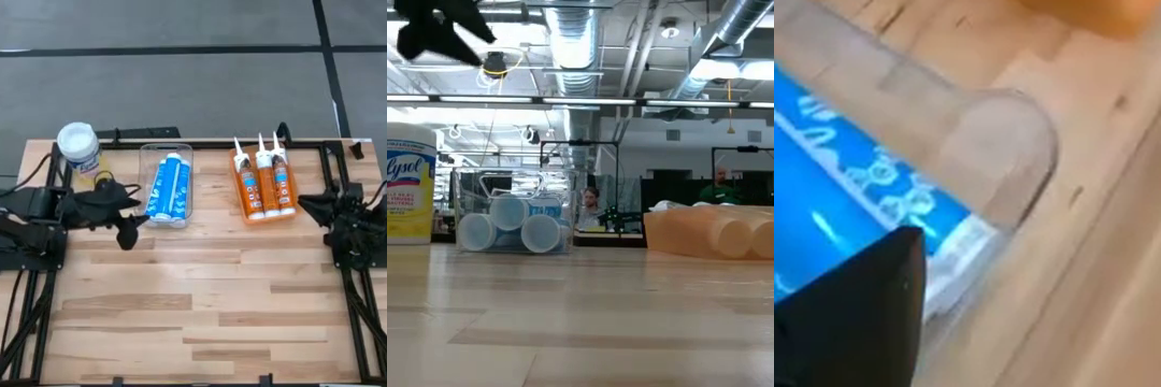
- What is the distance between the camera and the spot at column 818, row 336? In centimeters, please.
- I'd estimate 7.1 cm.
- Check whether the distance from the camera to the spot at column 949, row 107 is below 20 cm. Return a boolean.
- False
- What's the depth of the spot at column 934, row 140 in this frame? In centimeters, please.
- About 39.7 cm.
- From this vantage point, how far off is the spot at column 861, row 220? In centimeters, please.
- It's 28.1 cm away.
- Check which of the spot at column 967, row 94 and the spot at column 1055, row 377 is farther from the camera.
- It would be the spot at column 967, row 94.
